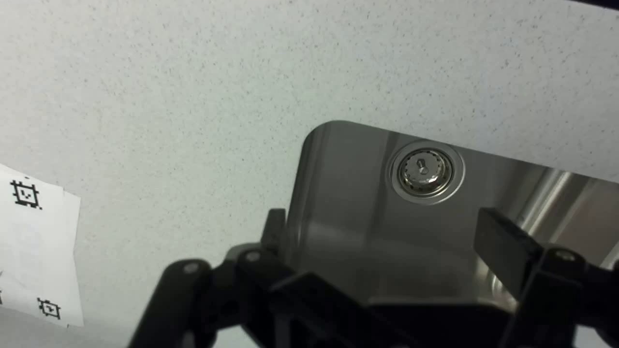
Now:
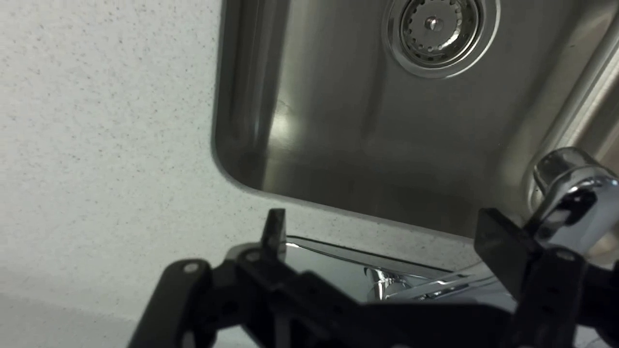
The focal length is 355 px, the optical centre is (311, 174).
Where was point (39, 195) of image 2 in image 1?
hidden
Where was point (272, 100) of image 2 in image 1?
[310, 213]
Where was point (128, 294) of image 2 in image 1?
out of view
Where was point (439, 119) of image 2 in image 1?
[425, 228]
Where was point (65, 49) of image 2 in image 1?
[197, 214]
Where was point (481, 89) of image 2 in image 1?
[454, 212]
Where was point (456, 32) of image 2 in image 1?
[436, 175]
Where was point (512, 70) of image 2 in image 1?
[475, 201]
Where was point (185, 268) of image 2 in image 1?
on the gripper
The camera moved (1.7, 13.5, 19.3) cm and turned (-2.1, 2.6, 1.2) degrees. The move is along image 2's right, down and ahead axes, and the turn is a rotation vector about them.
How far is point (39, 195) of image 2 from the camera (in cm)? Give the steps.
Match in image 1: hidden, so can't triangulate
Depth ≈ 33.9 cm
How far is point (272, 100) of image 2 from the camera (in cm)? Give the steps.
Match in image 1: (310, 213)
Lens distortion: small
Corrected for the turn = (310, 213) rotated by (2.1, -2.6, -1.2) degrees = (295, 200)
Shift in y = 200 − 100 = 100 px
Pixels from centre = 200 − 174 = 26 px
Depth = (focal length × move down − pixels from centre × move ahead) / shift = (355 × 13.5 − 26 × 19.3) / 100 = (4792.5 − 501.8) / 100 = 4290.7 / 100 = 42.9 cm
